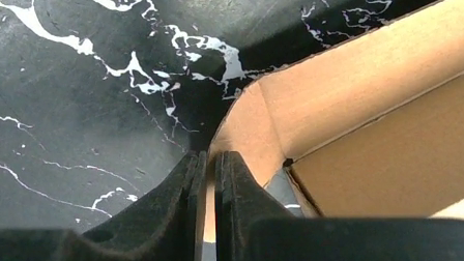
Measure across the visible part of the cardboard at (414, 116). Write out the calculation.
Actual size ≈ 7.1 cm
Edge pixels: (377, 30), (452, 202)
Size in the image = √((452 - 377)² + (202 - 30)²) = 188 px
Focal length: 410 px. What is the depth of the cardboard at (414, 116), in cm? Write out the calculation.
Depth = focal length · actual size / size in the image = 410 · 7.1 / 188 = 15.5 cm
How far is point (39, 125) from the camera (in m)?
0.16
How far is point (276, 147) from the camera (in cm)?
17.8
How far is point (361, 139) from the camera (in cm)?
17.4
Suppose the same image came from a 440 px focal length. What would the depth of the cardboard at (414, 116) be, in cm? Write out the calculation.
Depth = focal length · actual size / size in the image = 440 · 7.1 / 188 = 16.6 cm
